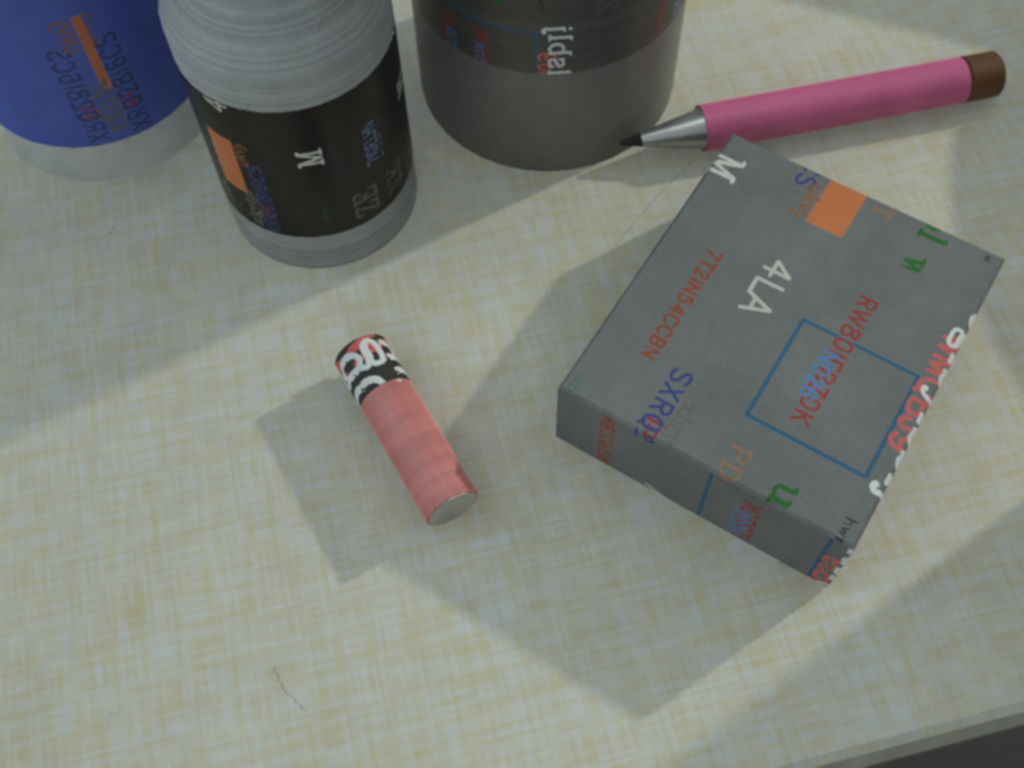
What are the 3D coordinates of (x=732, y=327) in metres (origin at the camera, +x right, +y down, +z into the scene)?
(0.052, -0.013, 0.282)

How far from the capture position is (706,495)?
276 mm

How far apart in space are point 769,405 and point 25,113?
0.683ft

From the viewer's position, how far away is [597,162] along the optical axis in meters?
0.339

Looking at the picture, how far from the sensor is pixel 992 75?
0.337 meters

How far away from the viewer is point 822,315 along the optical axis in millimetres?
283

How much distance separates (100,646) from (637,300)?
15.0 cm

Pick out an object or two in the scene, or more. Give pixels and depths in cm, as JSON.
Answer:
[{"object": "marker", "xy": [831, 103], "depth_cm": 33.3}]

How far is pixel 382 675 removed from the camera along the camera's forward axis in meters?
0.272

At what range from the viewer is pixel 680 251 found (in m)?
0.292

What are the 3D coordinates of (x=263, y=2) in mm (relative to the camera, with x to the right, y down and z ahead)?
(-52, -80, 250)

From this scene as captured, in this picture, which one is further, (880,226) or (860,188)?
(860,188)

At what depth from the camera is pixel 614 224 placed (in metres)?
0.330

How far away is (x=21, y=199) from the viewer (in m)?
0.336

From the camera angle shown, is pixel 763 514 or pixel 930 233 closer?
pixel 763 514

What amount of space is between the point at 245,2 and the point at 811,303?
5.75 inches

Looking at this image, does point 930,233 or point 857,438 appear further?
point 930,233

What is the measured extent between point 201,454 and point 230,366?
26mm
